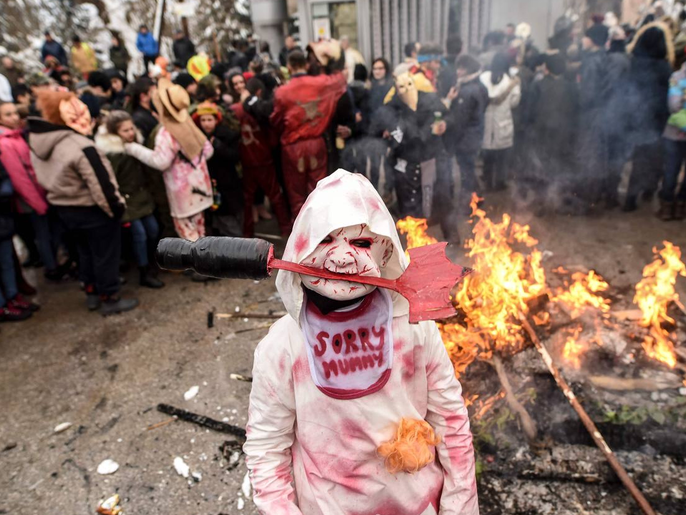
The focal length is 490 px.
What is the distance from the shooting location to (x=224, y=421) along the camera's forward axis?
388cm

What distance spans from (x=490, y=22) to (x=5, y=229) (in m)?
13.3

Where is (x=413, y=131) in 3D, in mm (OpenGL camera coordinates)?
(884, 1576, -6149)

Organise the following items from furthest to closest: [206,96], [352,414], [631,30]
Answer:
[631,30]
[206,96]
[352,414]

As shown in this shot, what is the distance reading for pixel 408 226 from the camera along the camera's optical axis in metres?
5.81

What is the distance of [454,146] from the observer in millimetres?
7290

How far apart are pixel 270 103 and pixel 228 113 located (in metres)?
0.67

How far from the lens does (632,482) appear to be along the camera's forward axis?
2937mm

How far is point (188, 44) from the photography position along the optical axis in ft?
44.1

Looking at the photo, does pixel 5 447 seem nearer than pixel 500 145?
Yes

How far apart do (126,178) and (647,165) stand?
23.9 feet

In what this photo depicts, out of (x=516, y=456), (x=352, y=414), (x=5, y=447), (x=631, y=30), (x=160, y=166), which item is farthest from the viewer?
(x=631, y=30)

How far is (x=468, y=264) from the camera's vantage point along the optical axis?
532cm

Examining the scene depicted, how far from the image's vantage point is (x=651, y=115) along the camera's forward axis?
6973mm

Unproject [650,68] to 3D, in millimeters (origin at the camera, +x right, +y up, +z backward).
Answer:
(4177, 2565, -6762)

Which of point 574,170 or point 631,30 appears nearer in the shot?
point 574,170

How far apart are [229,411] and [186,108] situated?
12.7ft

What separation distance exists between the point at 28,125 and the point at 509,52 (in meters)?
6.73

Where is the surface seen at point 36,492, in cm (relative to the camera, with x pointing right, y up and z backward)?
(-216, -166, -336)

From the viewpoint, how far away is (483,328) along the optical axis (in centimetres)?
406

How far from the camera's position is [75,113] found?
4891 millimetres

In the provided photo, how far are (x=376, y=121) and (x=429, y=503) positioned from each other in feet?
19.1

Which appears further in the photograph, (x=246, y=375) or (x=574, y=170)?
(x=574, y=170)
